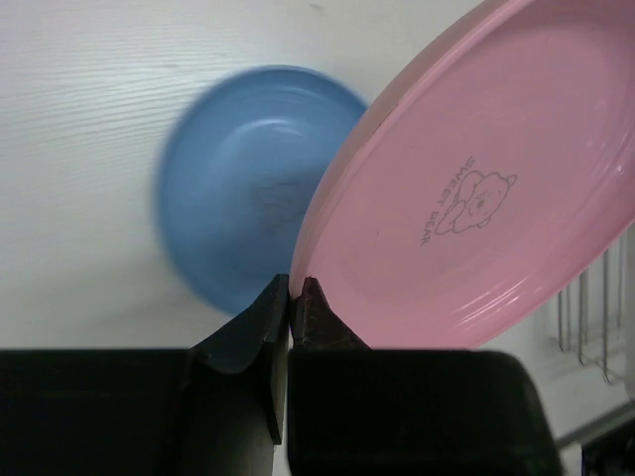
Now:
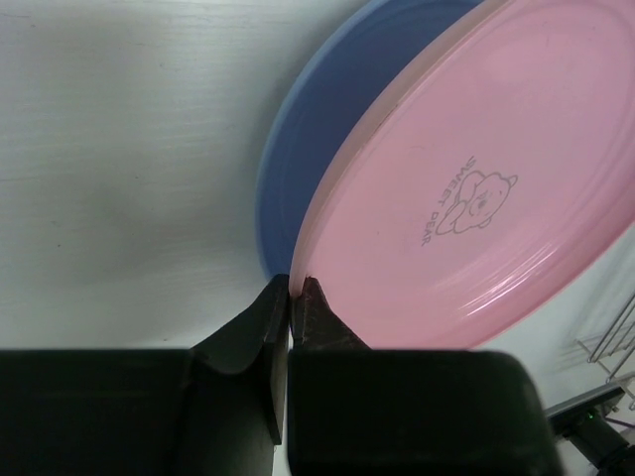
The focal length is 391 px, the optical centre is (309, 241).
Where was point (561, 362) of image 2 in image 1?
[549, 360]
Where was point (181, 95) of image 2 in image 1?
[91, 176]
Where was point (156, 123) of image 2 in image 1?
[80, 195]
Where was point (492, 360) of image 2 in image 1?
on the gripper
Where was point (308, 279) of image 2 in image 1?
on the gripper
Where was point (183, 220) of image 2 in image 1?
[110, 254]
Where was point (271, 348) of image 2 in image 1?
on the gripper
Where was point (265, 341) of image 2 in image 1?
on the gripper
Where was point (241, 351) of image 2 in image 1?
on the gripper
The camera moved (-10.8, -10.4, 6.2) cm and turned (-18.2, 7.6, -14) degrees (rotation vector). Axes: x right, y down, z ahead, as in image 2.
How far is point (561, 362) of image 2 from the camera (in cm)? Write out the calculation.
Match in image 1: (549, 360)
Lens distortion: small
Corrected for the turn = (549, 360) rotated by (18.2, -7.6, 14) degrees = (454, 272)
Disparity in x = 454 - 561 = -107 px
Pixels from centre = 454 - 309 = 145 px
Depth = (focal length * move right - pixels from centre * move ahead) / disparity = (391 * (-10.8) - 145 * 6.2) / (-107) = (-4222.8 - 899) / (-107) = -5121.8 / (-107) = 47.9 cm
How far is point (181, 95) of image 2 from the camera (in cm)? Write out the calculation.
Match in image 1: (91, 176)
Lens distortion: small
Corrected for the turn = (91, 176) rotated by (18.2, -7.6, 14) degrees = (24, -51)
Disparity in x = 24 - 181 = -157 px
Pixels from centre = 24 - 309 = -285 px
Depth = (focal length * move right - pixels from centre * move ahead) / disparity = (391 * (-10.8) - (-285) * 6.2) / (-157) = (-4222.8 - (-1767)) / (-157) = -2455.8 / (-157) = 15.6 cm
